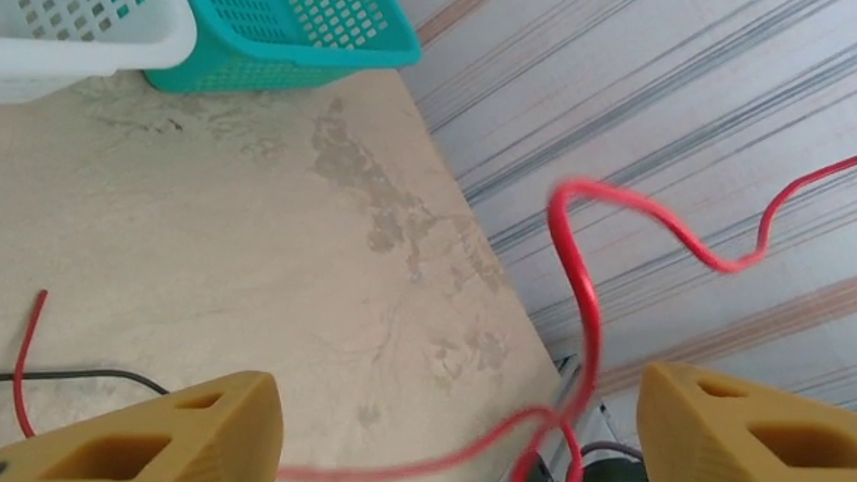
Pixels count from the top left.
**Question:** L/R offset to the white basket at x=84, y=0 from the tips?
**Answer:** Left by 21.3 centimeters.

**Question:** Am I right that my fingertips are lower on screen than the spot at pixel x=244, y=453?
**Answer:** No.

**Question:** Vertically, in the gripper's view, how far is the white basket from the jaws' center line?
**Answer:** Up by 1.9 centimeters.

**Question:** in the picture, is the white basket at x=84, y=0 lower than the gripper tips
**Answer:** No.

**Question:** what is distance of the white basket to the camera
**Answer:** About 32.9 centimeters.

